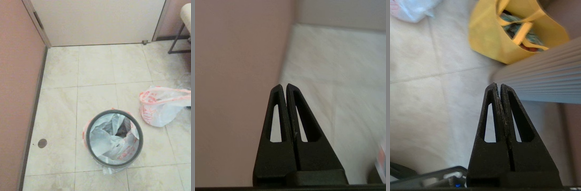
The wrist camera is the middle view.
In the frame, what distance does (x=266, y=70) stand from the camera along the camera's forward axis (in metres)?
0.683

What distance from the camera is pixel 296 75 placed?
1.019m

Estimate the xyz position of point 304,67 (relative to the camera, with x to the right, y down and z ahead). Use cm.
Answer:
(7.9, -16.6, 105.7)

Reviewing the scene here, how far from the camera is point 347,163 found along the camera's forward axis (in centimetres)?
75.5

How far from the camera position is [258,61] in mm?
594

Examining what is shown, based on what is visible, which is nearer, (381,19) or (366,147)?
(366,147)

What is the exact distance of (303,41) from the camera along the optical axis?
118.7 cm

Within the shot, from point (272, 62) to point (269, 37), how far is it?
121 millimetres

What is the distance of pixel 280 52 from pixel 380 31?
29.42 inches

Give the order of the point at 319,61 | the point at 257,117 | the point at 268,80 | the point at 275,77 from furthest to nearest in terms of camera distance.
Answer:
the point at 319,61 → the point at 275,77 → the point at 268,80 → the point at 257,117

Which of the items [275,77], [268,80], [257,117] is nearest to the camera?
[257,117]

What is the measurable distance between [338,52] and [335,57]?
0.178 ft

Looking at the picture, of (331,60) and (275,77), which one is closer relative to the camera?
(275,77)

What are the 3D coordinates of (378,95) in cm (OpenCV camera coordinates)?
(45.4, -0.2, 95.9)

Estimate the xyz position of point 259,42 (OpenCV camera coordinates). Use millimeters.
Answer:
(-107, -182, 581)

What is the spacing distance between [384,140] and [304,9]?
0.931 metres

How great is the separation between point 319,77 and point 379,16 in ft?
1.876

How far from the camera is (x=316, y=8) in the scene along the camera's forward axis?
118.3 centimetres

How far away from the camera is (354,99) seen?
3.085 feet

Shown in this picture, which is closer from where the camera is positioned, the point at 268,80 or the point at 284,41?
the point at 268,80

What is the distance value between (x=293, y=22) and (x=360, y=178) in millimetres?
1060

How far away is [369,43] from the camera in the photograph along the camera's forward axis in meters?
1.190

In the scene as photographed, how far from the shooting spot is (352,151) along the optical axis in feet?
2.568
